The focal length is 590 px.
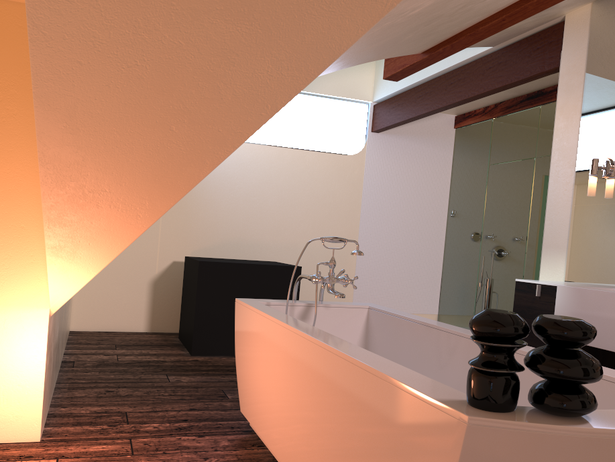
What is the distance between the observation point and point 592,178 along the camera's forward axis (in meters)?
3.36

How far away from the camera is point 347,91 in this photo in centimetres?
638

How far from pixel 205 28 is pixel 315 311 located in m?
1.80

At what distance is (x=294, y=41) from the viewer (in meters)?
1.41

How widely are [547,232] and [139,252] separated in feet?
11.9

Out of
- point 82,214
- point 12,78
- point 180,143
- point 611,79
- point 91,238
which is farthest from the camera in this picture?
point 611,79

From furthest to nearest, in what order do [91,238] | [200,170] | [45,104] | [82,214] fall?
1. [91,238]
2. [82,214]
3. [200,170]
4. [45,104]

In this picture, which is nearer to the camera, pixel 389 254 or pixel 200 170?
pixel 200 170

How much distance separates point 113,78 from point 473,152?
5.48 meters

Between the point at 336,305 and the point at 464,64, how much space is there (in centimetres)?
279

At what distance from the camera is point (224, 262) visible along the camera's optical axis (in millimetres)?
4790

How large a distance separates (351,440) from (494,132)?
5.03 metres

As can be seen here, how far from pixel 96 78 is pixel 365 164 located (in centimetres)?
511

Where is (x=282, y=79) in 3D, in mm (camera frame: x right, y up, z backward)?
(-64, 380, -1515)

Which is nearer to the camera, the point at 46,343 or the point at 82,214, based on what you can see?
the point at 82,214

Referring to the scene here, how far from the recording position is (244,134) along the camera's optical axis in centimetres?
168

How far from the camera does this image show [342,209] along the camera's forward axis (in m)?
6.33

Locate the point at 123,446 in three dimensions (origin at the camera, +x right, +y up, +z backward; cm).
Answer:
(-83, -97, -263)

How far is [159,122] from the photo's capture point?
1602 millimetres

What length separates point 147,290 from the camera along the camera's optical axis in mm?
5666

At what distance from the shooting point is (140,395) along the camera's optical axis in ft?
11.4

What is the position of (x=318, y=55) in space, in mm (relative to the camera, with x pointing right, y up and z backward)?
(26, 423, -1460)

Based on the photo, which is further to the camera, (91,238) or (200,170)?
(91,238)
